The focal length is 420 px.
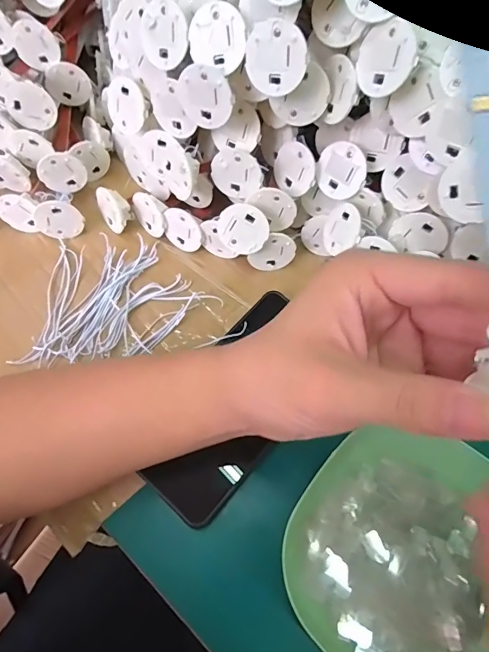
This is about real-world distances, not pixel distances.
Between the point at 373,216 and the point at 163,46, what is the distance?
0.185 m

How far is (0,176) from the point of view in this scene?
37.1 centimetres

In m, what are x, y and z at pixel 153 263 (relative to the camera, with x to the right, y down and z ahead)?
(-0.076, -0.052, 0.352)

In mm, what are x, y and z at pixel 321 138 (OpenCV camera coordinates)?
(61, -148, 332)

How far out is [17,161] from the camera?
359mm

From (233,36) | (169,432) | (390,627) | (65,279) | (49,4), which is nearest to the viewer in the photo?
(169,432)

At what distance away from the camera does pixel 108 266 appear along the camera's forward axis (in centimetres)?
35.0

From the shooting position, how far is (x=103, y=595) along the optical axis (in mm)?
406

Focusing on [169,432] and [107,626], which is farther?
[107,626]

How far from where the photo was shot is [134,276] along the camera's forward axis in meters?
0.346

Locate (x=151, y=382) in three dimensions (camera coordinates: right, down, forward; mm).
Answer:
(-48, 29, 215)

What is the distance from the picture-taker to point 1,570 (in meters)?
0.409

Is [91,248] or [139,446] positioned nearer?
[139,446]

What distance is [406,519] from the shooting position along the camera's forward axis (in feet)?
0.867

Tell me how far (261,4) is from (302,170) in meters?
0.104

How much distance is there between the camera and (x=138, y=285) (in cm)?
34.4

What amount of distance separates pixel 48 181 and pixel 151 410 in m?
0.259

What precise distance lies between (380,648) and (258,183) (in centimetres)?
30.1

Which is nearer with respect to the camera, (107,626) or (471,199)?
(471,199)

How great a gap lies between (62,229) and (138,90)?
0.130 m

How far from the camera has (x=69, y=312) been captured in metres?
0.335

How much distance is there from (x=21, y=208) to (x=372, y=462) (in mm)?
339

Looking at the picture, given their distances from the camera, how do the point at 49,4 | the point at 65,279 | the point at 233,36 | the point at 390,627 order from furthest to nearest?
the point at 49,4 > the point at 65,279 > the point at 233,36 > the point at 390,627
